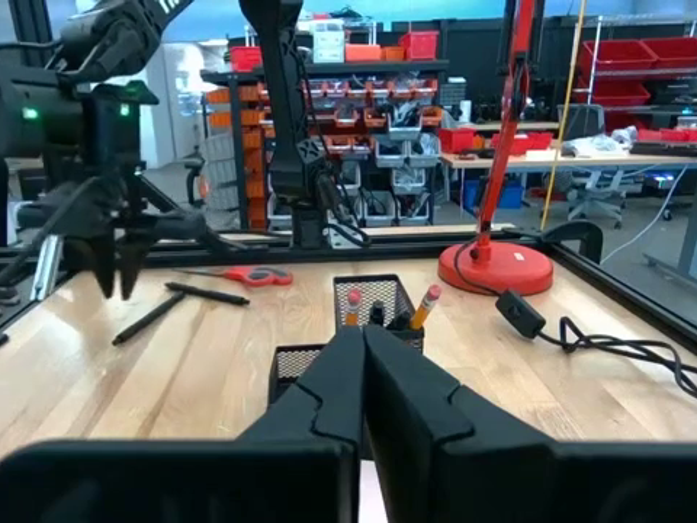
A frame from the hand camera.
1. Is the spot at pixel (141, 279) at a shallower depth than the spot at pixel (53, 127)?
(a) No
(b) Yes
a
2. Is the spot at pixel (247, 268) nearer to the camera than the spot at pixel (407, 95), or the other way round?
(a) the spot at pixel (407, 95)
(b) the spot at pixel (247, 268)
b
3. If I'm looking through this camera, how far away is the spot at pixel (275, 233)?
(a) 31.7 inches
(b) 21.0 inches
a
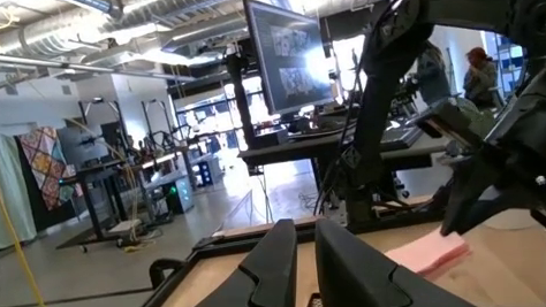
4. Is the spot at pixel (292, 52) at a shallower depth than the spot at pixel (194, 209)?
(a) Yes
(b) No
a
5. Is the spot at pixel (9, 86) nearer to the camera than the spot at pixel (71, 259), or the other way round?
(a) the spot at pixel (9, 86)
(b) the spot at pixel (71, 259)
b
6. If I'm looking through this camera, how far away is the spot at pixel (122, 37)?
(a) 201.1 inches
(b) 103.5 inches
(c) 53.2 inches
a
